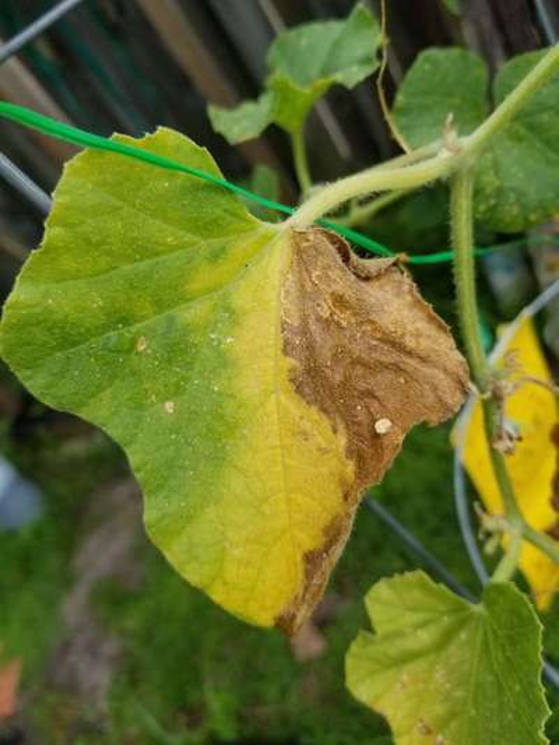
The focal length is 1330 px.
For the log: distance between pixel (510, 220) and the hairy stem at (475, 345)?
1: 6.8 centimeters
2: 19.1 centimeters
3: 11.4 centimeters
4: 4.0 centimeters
1: 6.8 centimeters

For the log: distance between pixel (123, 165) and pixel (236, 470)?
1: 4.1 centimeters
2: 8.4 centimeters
2: 8.4 centimeters

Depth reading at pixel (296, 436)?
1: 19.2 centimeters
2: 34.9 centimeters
2: 34.9 centimeters

